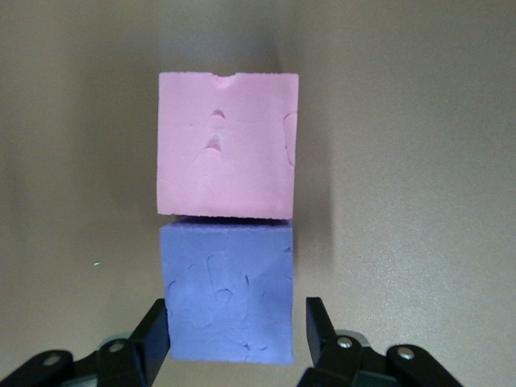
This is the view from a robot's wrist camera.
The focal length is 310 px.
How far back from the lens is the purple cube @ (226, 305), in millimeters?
139 millimeters
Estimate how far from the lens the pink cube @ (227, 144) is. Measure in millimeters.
134 millimeters
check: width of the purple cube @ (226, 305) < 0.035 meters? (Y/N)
N
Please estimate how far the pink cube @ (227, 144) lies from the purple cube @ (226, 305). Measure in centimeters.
7.1 centimeters
